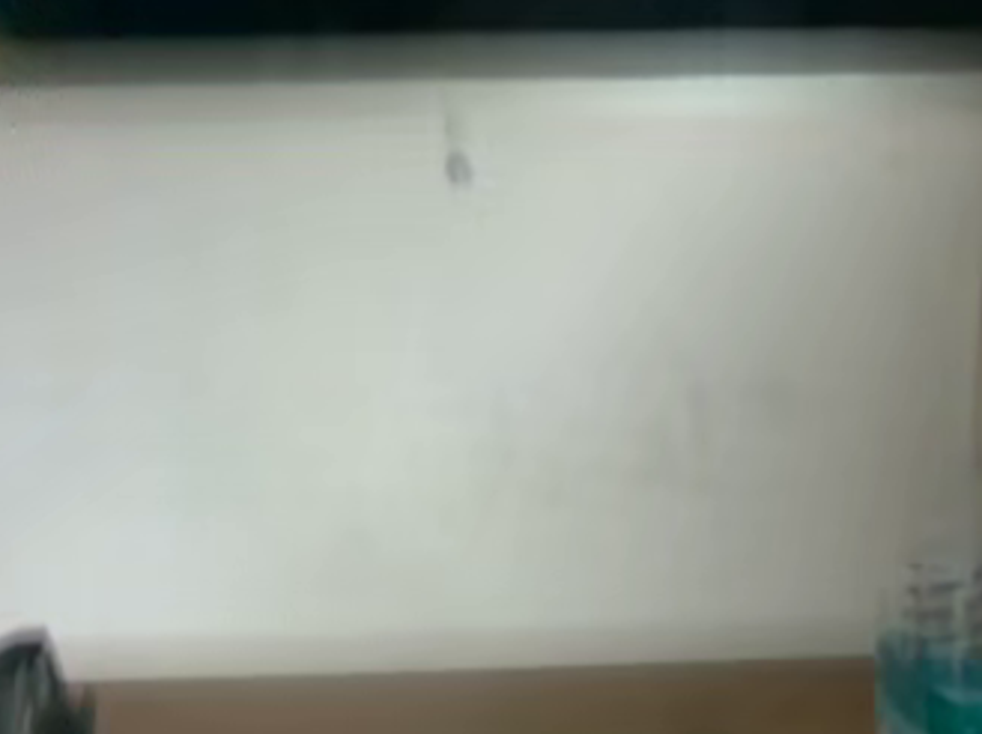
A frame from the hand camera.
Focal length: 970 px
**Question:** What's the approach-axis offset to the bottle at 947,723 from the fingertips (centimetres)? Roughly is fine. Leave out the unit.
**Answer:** 19

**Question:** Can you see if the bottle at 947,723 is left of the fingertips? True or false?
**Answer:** False.

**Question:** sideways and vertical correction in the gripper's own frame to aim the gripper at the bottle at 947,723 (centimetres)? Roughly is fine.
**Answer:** 15 right, 20 down

